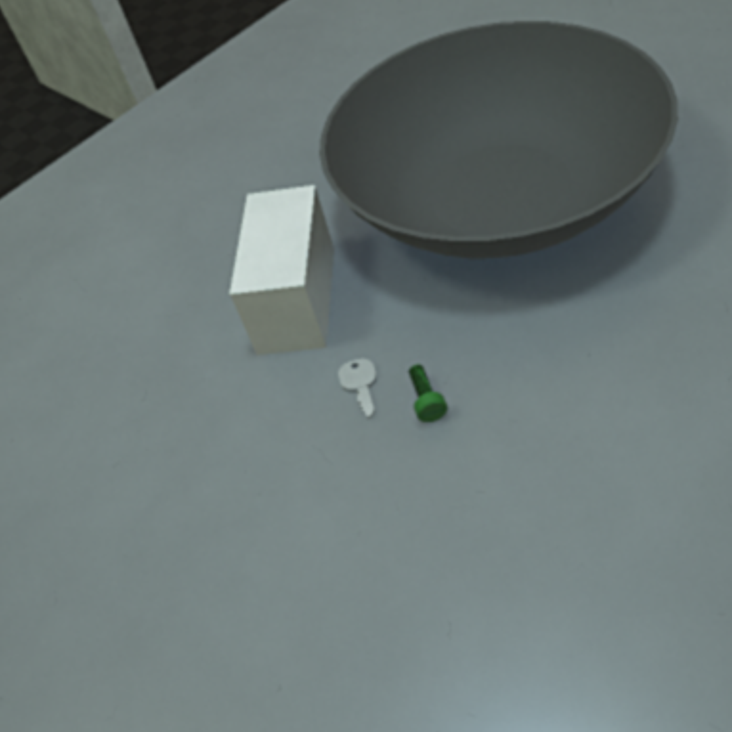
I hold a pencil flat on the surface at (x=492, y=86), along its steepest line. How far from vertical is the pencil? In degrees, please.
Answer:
Approx. 43°
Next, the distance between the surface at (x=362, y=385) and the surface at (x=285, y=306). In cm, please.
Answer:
Approx. 5.4 centimeters
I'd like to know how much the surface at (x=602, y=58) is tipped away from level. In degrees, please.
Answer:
Approx. 62°
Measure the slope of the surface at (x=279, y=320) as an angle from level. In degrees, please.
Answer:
Approx. 90°
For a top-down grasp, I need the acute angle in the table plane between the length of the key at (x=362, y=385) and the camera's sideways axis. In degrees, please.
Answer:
Approx. 78°
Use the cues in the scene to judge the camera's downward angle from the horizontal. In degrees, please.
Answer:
Approx. 48°
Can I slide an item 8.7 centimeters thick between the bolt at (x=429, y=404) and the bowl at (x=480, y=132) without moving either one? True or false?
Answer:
False
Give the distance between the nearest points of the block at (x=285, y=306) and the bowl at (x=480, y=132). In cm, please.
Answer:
Approx. 0.8 centimeters
